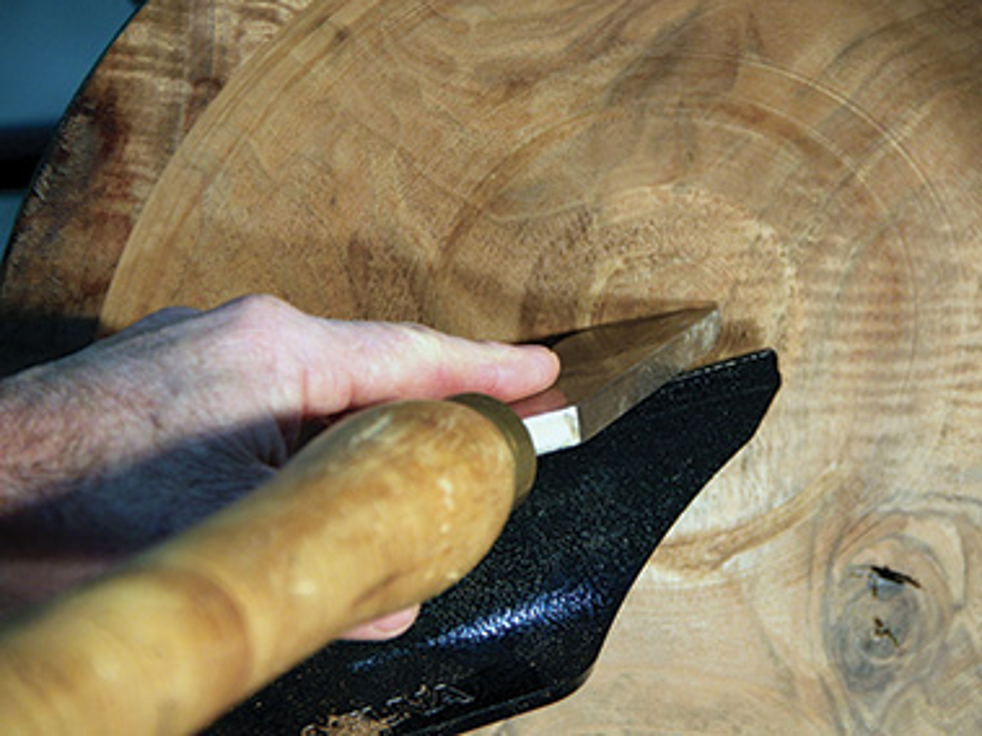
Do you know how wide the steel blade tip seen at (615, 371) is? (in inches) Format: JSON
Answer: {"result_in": 1.1}
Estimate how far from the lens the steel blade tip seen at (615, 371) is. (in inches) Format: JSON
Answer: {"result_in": 20.8}
